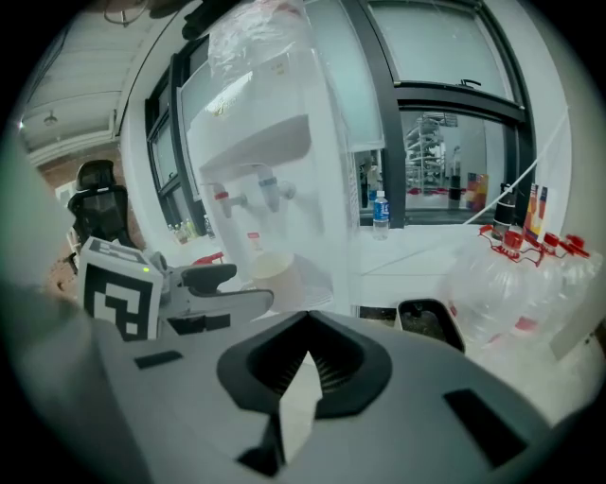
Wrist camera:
depth of pixel [404, 197] (cm) = 59.4
pixel [265, 146] depth estimate (cm) = 19.0
distance from camera to pixel [344, 228] (cm) = 18.3
farther one between pixel [388, 170] and pixel [199, 231] = pixel [199, 231]
pixel [380, 301] z-depth (cm) = 48.6
estimated 3D distance, pixel [199, 231] to pixel [344, 228] (cm) = 158.1
camera-to-pixel [303, 215] distance (cm) = 22.8
